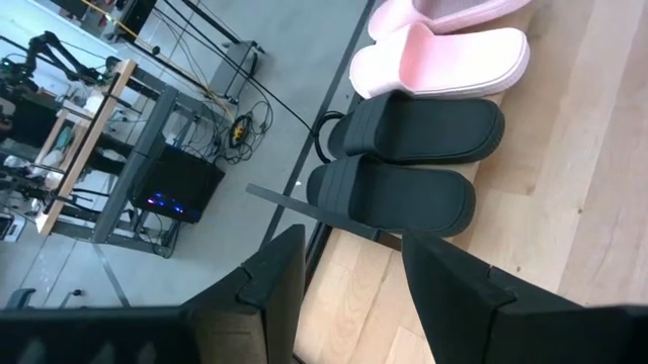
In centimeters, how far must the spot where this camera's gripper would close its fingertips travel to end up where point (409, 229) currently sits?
27.5

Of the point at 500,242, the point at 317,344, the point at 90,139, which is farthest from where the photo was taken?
the point at 90,139

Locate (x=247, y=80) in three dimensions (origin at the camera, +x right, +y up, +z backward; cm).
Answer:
(-64.3, 84.9, -265.3)

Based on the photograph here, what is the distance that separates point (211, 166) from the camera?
7.924 ft

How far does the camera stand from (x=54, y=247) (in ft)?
14.192

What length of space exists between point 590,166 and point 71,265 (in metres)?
4.860

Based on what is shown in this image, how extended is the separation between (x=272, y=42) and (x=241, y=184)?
4.103 feet

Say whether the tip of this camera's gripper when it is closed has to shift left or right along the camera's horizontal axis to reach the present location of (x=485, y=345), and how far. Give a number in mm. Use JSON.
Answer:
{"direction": "right", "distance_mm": 20}

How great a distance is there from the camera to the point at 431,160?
1.240ft

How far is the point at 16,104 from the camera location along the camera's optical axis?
2.162m

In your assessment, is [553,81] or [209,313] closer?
[209,313]

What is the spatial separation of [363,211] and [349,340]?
0.590 ft

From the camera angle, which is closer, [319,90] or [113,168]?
[319,90]

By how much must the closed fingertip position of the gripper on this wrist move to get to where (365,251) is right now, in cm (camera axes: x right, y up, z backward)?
(4.5, -7.7, -36.7)

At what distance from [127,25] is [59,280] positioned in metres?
3.442

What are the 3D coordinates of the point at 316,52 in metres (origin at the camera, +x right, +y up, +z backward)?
(-0.072, 0.917, -2.254)

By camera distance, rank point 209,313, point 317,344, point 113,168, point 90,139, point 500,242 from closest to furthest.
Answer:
point 209,313
point 500,242
point 317,344
point 90,139
point 113,168

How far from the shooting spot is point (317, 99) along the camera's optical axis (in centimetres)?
205.8

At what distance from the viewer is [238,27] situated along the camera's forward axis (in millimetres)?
3206

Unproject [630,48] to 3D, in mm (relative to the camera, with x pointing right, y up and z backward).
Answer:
(332, 150, -355)

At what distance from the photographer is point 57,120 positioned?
2.173 metres

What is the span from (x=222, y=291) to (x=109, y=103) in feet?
8.095

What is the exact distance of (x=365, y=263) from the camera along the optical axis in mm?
469

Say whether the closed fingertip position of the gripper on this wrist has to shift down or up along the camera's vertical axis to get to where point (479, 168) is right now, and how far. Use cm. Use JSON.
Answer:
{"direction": "up", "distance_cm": 4.0}

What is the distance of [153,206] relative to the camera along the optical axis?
7.272 feet

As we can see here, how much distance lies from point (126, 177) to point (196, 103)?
75.9cm

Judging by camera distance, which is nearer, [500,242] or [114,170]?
[500,242]
